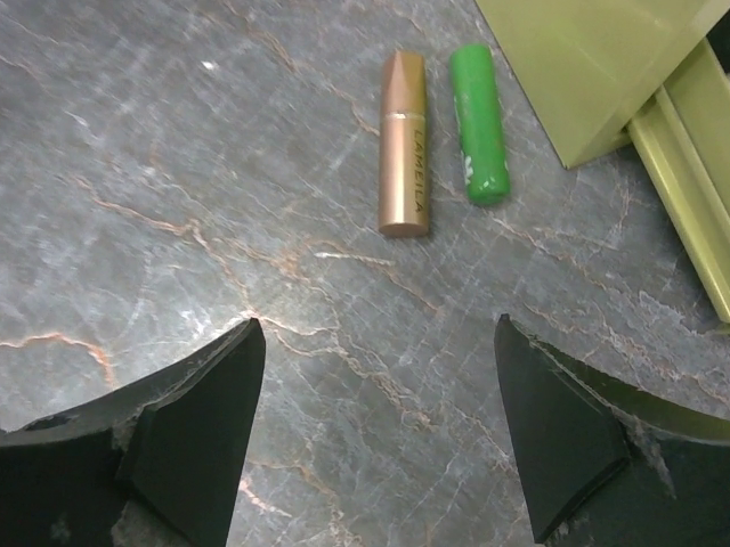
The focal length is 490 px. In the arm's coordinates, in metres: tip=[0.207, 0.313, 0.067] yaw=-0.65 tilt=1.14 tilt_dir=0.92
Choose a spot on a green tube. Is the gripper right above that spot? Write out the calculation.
Green tube: pixel (472, 63)
Spot straight below the gripper: (381, 349)
Error right in the image ≈ 0.040 m
Error up in the image ≈ 0.121 m
Image right, in the arm's axes = (cos(yaw), sin(yaw)) = (cos(-0.65), sin(-0.65)) = (0.796, -0.605)
Image up, in the arm's axes = (-sin(yaw), cos(yaw)) = (0.605, 0.796)
Move = error right · image right + error up · image up = 0.040 · (0.796, -0.605) + 0.121 · (0.605, 0.796) = (0.105, 0.072) m
New position = tip + move = (0.207, 0.313) + (0.105, 0.072) = (0.312, 0.385) m
Distance to move = √(0.105² + 0.072²) = 0.127 m
Lined up (within 0.02 m)? 0.127 ≥ 0.02, so no
